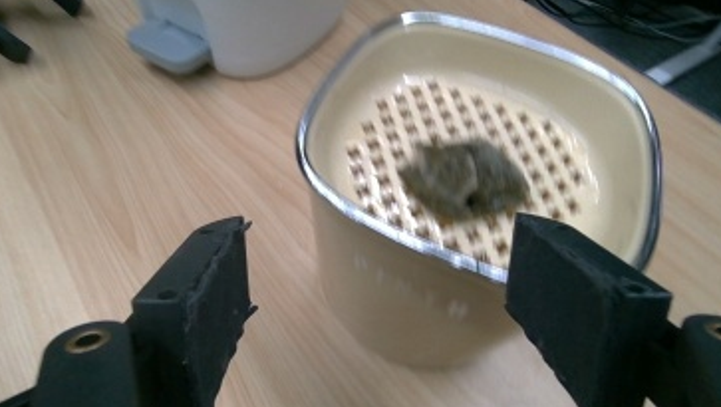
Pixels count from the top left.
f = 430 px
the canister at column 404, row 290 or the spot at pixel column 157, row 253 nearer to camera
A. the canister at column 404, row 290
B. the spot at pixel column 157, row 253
A. the canister at column 404, row 290
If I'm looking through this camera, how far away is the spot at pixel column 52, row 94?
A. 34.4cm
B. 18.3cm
A. 34.4cm
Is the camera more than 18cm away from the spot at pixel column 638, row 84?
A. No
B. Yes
B. Yes
